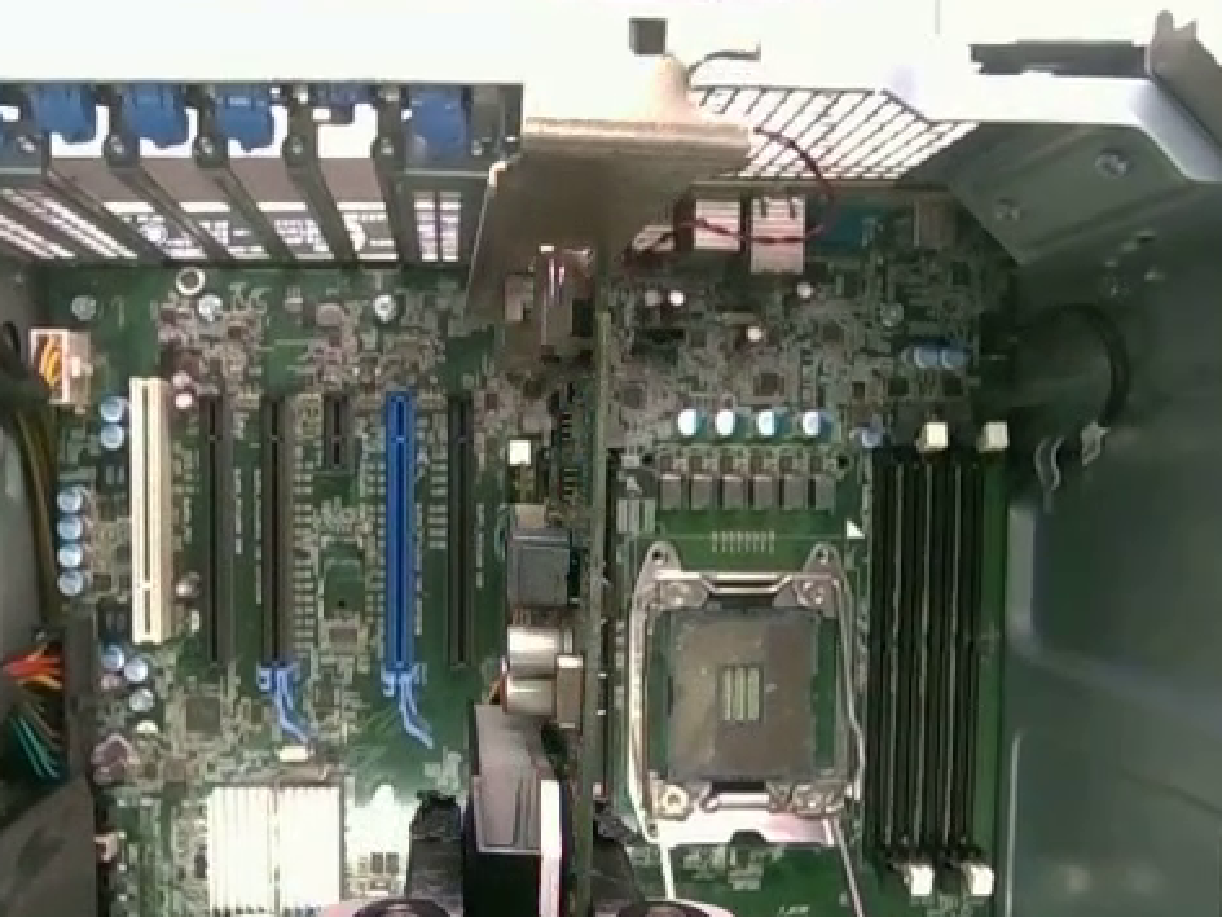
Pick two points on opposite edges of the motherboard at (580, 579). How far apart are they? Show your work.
True span ≈ 31.4 cm
Endpoints: (61, 575), (995, 583)
Apparent span = √((995 - 61)² + (583 - 575)²) = 934 px
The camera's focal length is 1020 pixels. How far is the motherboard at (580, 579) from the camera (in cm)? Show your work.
Distance = focal length · true span / apparent span = 1020 · 31.4 / 934 = 34.3 cm
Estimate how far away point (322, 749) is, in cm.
34.4
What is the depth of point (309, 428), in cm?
34.0
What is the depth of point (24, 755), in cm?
30.7
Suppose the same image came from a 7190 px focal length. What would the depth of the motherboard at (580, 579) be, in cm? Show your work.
Distance = focal length · true span / apparent span = 7190 · 31.4 / 934 = 241.7 cm
